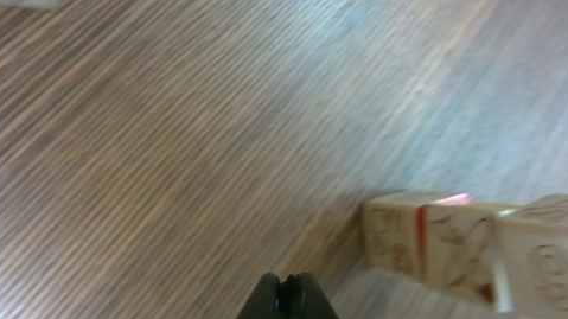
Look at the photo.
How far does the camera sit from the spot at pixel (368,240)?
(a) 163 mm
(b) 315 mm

(a) 163 mm

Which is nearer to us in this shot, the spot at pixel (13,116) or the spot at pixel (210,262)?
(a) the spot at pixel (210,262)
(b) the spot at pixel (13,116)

(b) the spot at pixel (13,116)

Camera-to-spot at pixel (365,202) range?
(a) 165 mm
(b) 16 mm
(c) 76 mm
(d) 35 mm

(a) 165 mm

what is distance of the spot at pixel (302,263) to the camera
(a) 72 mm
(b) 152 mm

(b) 152 mm

